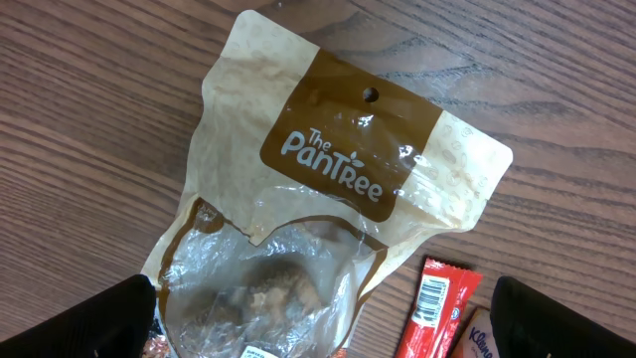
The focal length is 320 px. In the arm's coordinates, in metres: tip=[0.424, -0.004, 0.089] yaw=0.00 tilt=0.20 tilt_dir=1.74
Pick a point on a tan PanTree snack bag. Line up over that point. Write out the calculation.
Tan PanTree snack bag: at (339, 172)
Spot straight below the gripper: (321, 213)
Error right in the picture ≈ 0.009 m
Error up in the picture ≈ 0.021 m
Picture right, in the arm's axes = (cos(yaw), sin(yaw)) = (cos(0.00), sin(0.00)) = (1.000, 0.000)
Picture up, in the arm's axes = (-sin(yaw), cos(yaw)) = (0.000, 1.000)
Move = error right · picture right + error up · picture up = 0.009 · (1.000, 0.000) + 0.021 · (0.000, 1.000) = (0.009, 0.021) m
Target = tip + move = (0.424, -0.004) + (0.009, 0.021) = (0.433, 0.017) m
Length of the move = √(0.009² + 0.021²) = 0.023 m
Lined up before the move (within 0.02 m)? 0.023 ≥ 0.02, so no
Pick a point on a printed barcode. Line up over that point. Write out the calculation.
Printed barcode: at (433, 287)
Spot straight below the gripper: (321, 213)
Error right in the picture ≈ 0.066 m
Error up in the picture ≈ -0.053 m
Picture right, in the arm's axes = (cos(yaw), sin(yaw)) = (cos(0.00), sin(0.00)) = (1.000, 0.000)
Picture up, in the arm's axes = (-sin(yaw), cos(yaw)) = (0.000, 1.000)
Move = error right · picture right + error up · picture up = 0.066 · (1.000, 0.000) + (-0.053) · (0.000, 1.000) = (0.066, -0.053) m
Target = tip + move = (0.424, -0.004) + (0.066, -0.053) = (0.490, -0.057) m
Length of the move = √(0.066² + (-0.053)²) = 0.085 m
Lined up before the move (within 0.02 m)? 0.085 ≥ 0.02, so no
